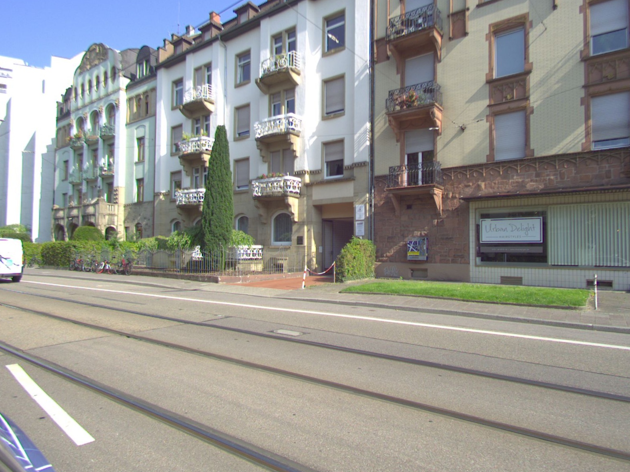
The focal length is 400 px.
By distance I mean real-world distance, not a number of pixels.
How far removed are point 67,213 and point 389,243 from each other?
3220cm

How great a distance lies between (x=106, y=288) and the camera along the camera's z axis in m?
16.8

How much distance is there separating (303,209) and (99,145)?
25.3m

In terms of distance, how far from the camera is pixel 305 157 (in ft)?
74.2

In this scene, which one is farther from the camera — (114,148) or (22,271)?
(114,148)

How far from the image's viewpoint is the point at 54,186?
146 ft

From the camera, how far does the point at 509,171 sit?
16.2 metres

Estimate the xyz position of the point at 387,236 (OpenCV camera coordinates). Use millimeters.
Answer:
(3567, -1, 19538)

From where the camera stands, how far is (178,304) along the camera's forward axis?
461 inches

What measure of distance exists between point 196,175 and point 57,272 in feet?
36.4

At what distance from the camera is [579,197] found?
48.2 feet

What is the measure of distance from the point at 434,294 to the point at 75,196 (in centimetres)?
3993

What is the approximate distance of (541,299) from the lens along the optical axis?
10789 mm

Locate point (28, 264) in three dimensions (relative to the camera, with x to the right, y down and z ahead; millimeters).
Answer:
(-12638, 1206, 18056)

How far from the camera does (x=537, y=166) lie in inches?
613

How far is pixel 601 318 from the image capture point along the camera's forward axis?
30.0ft

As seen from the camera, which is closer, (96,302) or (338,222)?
(96,302)

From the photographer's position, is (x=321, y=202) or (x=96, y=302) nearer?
(x=96, y=302)

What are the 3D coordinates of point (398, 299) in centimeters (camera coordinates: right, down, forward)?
(258, 191, 1223)

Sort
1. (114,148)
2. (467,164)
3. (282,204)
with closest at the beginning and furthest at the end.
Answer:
(467,164) < (282,204) < (114,148)

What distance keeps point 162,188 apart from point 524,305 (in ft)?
91.7

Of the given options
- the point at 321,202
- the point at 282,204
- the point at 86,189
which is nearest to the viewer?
the point at 321,202

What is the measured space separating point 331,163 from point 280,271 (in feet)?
23.2
